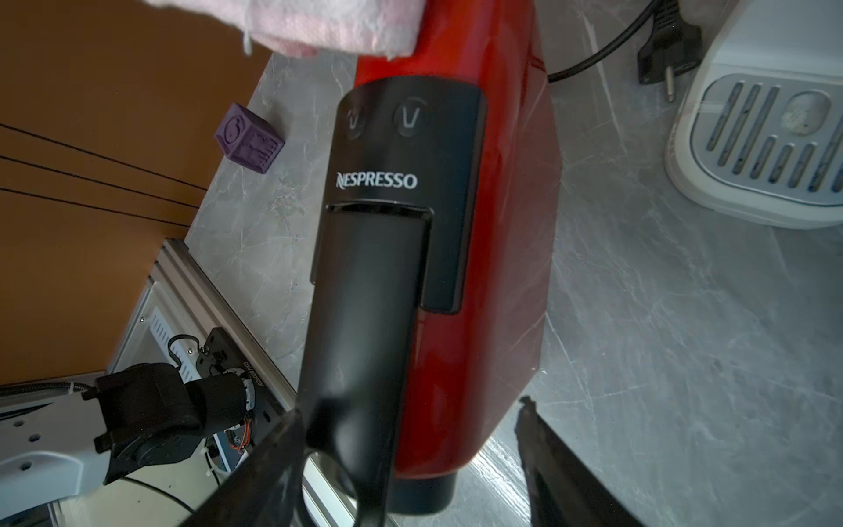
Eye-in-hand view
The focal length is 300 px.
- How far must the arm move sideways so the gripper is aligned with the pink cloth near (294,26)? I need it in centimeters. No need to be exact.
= left by 4
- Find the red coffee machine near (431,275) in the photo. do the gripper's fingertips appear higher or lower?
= lower
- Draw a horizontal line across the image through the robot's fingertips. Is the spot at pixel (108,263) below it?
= no
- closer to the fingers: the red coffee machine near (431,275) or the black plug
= red coffee machine
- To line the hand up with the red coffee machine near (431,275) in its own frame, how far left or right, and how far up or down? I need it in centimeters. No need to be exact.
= right by 1 / up by 4
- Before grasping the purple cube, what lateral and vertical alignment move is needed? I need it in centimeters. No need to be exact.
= left by 22 / up by 4
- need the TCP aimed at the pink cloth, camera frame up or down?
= up
